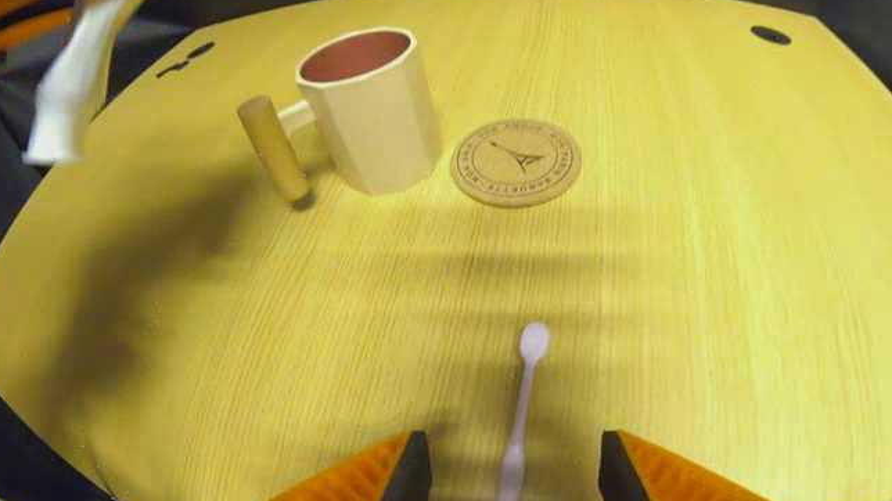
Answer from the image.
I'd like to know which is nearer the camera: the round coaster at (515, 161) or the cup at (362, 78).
The cup.
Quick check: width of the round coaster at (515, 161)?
Around 0.091 meters.
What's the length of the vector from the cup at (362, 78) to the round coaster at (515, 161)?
Around 0.127 meters.
